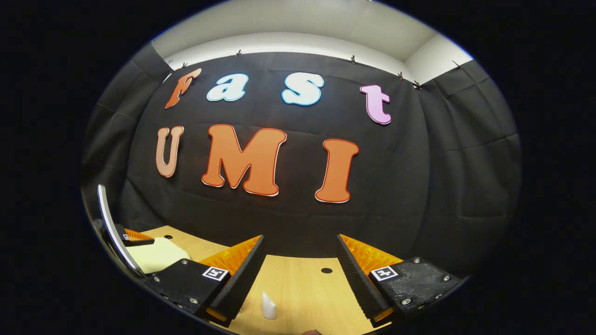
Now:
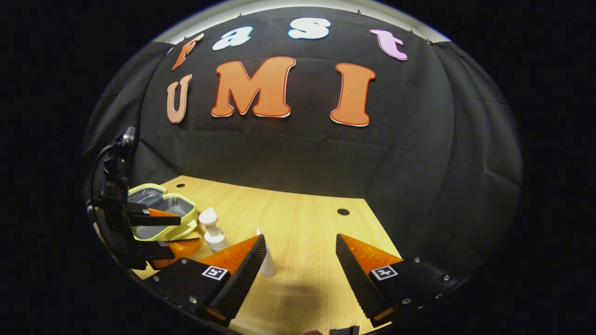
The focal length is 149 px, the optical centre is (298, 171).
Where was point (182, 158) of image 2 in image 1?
[169, 212]
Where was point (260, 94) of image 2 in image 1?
[250, 170]
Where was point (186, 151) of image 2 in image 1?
[175, 208]
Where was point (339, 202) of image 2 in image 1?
[322, 263]
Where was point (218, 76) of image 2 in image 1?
[210, 139]
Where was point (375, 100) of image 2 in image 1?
[356, 175]
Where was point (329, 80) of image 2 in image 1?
[316, 156]
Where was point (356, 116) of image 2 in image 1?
[338, 194]
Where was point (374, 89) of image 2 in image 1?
[356, 164]
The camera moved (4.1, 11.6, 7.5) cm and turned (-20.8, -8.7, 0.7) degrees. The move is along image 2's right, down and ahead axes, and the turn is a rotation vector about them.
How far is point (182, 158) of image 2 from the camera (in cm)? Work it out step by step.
In image 1: (169, 212)
Lens distortion: too large to triangulate
Estimated depth ≈ 63.6 cm
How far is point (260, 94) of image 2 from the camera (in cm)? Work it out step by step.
In image 1: (250, 170)
Lens distortion: too large to triangulate
Estimated depth ≈ 48.1 cm
